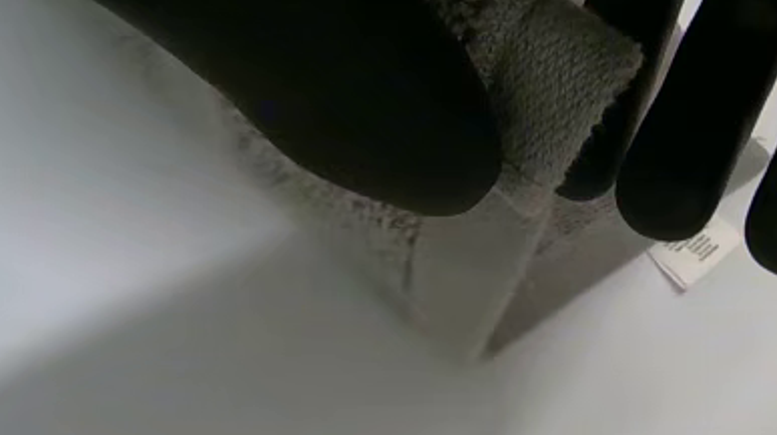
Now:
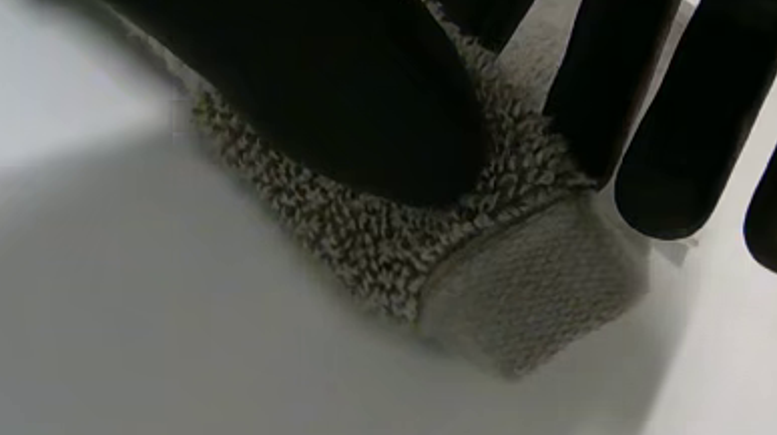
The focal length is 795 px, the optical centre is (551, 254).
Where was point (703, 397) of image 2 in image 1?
[707, 409]
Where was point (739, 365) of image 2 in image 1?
[740, 394]
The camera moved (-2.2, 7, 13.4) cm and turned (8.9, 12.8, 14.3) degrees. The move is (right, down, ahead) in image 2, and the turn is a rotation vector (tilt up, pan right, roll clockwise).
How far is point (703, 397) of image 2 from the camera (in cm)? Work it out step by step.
Same point in image 1: (707, 409)
Lens distortion: small
With the camera's turn undone = (707, 409) rotated by (-8.9, -12.8, -14.3) degrees = (581, 513)
Disparity in x = 581 − 703 = -122 px
Pixels from centre = 581 − 551 = 30 px
Depth = (focal length × move right − pixels from centre × move ahead) ÷ disparity = (795 × (-2.2) − 30 × 13.4) ÷ (-122) = (-1749 − 402) ÷ (-122) = -2151 ÷ (-122) = 17.6 cm
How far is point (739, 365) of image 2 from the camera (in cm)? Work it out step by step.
Same point in image 1: (740, 394)
Lens distortion: small
With the camera's turn undone = (740, 394) rotated by (-8.9, -12.8, -14.3) degrees = (608, 488)
Disparity in x = 608 − 739 = -131 px
Pixels from centre = 608 − 551 = 57 px
Depth = (focal length × move right − pixels from centre × move ahead) ÷ disparity = (795 × (-2.2) − 57 × 13.4) ÷ (-131) = (-1749 − 763.8) ÷ (-131) = -2512.8 ÷ (-131) = 19.2 cm
